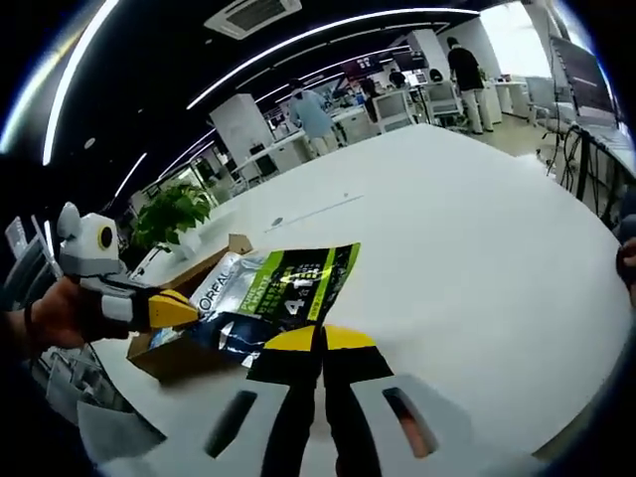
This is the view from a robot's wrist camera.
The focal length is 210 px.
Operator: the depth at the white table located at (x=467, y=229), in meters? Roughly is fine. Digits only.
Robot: 0.27
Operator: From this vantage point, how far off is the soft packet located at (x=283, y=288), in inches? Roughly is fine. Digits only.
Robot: 6
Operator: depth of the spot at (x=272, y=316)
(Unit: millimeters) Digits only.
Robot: 148
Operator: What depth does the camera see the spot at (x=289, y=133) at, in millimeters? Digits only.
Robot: 4900
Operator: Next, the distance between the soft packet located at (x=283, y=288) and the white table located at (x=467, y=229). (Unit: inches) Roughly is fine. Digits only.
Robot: 12
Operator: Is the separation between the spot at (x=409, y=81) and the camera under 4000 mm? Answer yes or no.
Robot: Yes
